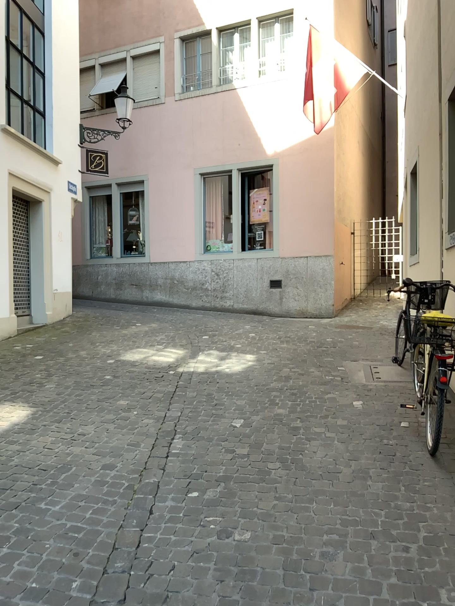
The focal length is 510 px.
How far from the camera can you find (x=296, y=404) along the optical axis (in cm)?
449

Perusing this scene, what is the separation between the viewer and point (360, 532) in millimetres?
2469

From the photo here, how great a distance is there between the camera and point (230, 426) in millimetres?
4047

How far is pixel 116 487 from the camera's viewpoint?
9.97ft

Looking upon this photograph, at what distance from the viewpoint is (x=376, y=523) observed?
100 inches

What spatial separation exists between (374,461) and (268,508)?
3.00ft

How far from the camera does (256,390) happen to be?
496cm

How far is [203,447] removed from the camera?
11.9ft

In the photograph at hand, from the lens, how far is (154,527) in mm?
2600

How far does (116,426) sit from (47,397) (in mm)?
1025

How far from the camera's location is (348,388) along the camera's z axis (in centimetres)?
489

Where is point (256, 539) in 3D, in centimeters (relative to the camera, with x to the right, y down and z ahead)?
(13, 115, 245)

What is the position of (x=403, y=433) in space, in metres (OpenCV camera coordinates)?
(1.29, 0.98, 3.75)

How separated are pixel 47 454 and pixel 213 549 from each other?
1601mm

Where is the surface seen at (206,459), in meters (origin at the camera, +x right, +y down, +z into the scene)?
(-0.15, 1.07, 3.43)

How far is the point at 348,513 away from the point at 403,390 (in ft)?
7.77
